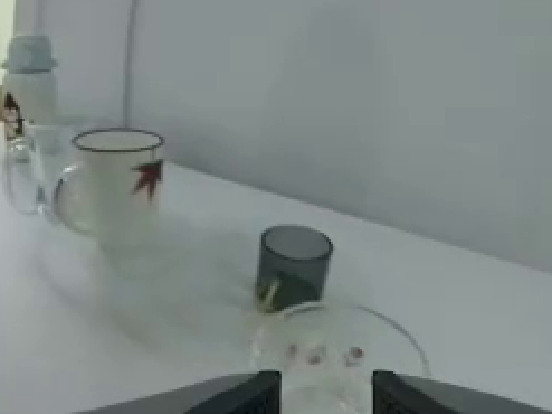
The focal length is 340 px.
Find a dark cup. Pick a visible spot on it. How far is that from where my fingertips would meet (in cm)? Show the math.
Where the fingertips would meet: at (290, 369), depth ≈ 10.7 cm
Dark cup: at (293, 260), depth ≈ 22.5 cm
Forward = object depth − fingertip depth = 22.5 − 10.7 = 11.8 cm
Right of the fingertips ≈ -0.5 cm
Down from the fingertips ≈ -1.9 cm
Distance = √(forward² + right² + down²) = √(11.8² + (-0.5)² + (-1.9)²) = 12.0 cm
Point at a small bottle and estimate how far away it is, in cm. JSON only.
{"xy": [30, 92], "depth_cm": 37.7}
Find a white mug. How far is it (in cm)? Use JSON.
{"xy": [106, 193], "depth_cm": 24.3}
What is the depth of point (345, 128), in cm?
54.1
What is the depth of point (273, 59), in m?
0.527
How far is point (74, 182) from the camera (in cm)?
23.0
